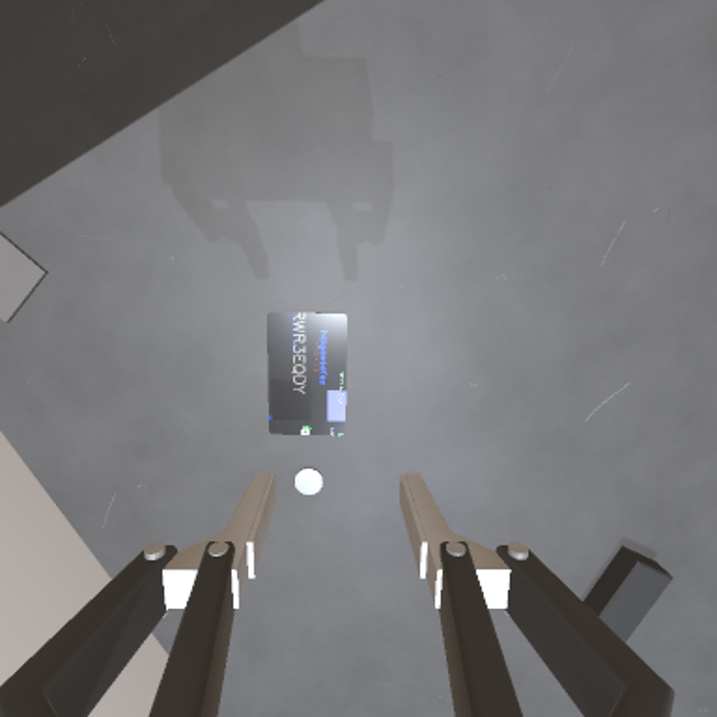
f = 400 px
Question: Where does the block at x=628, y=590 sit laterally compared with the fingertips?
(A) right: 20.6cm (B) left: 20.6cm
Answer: A

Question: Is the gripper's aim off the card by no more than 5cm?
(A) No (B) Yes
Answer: B

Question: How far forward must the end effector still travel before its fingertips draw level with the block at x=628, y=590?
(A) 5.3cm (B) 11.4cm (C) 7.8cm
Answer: B

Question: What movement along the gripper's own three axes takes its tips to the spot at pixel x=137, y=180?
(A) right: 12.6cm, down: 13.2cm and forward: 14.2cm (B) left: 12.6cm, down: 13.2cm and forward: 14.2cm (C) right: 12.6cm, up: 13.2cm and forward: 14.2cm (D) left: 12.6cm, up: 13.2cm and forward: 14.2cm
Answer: D

